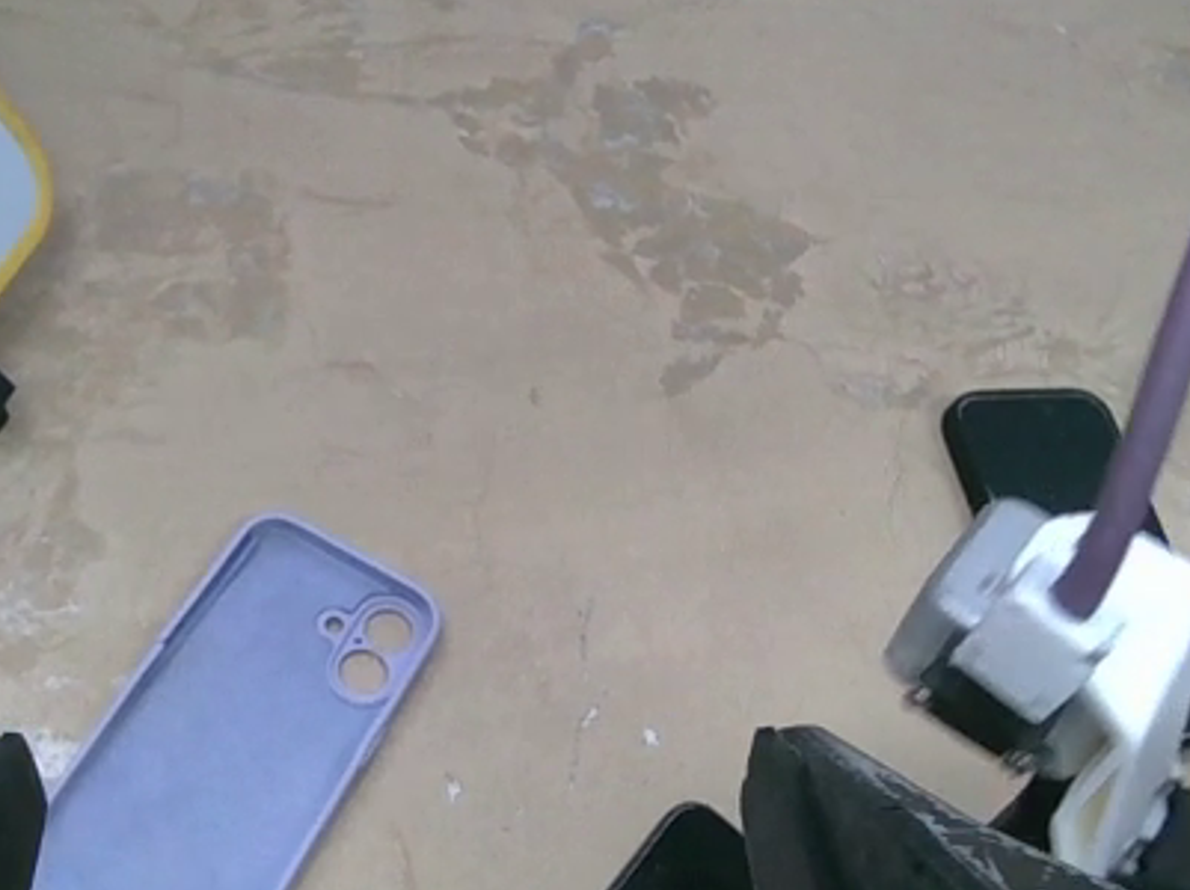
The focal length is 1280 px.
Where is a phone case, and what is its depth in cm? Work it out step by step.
Position in the image: (238, 734)
Endpoints: (121, 691), (330, 817)
Apparent size = sqrt((330 - 121)^2 + (817 - 691)^2) = 244 px
Real size ≈ 7.6 cm
Depth = focal length * real size / apparent size = 1280 * 7.6 / 244 = 39.9 cm
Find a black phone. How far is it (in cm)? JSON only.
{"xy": [1025, 437], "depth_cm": 50.9}
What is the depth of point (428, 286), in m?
0.496
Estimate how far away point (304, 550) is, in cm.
43.2
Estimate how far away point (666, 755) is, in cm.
42.8
